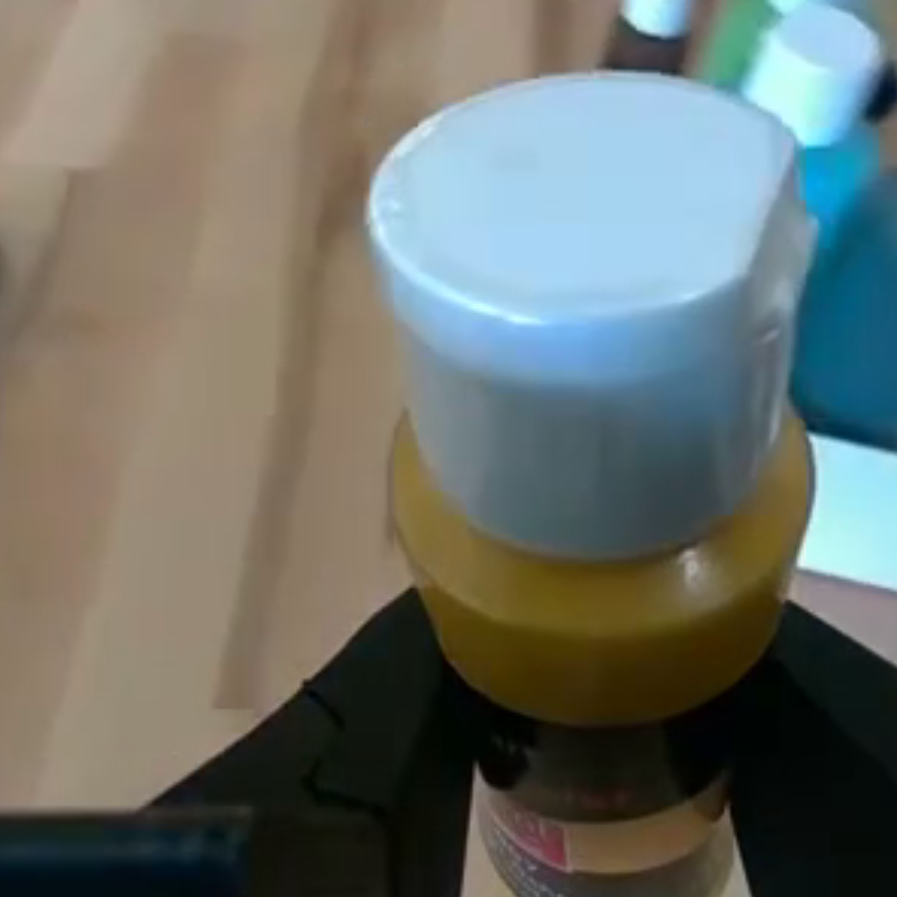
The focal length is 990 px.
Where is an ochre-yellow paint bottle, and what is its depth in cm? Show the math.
Pixel: (589, 580)
Edges: (396, 524), (810, 494)
Size in pixels = sqrt((810 - 396)**2 + (524 - 494)**2) = 415 px
Physical size ~ 3.0 cm
Depth = focal length * physical size / size in pixels = 990 * 3.0 / 415 = 7.2 cm
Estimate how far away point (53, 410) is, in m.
0.34
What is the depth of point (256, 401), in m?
0.35
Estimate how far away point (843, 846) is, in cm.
7.0
